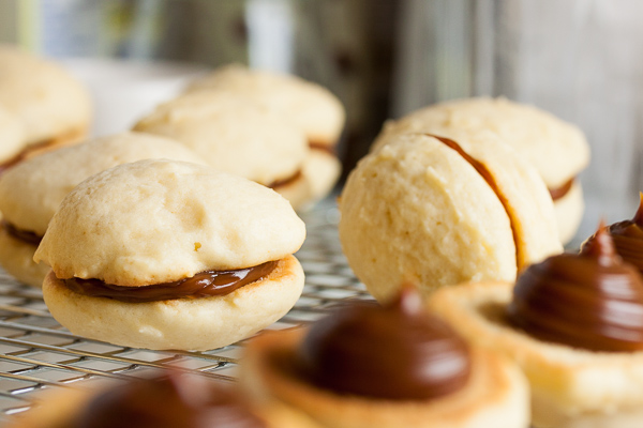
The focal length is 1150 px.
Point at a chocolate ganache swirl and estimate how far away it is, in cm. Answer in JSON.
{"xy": [386, 352], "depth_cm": 18.5}
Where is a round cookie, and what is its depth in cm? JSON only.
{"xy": [169, 249], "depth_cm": 23.7}
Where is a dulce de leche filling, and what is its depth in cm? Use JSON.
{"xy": [176, 287], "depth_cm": 24.0}
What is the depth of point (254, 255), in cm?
24.2
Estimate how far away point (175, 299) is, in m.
0.241
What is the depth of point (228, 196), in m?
0.248
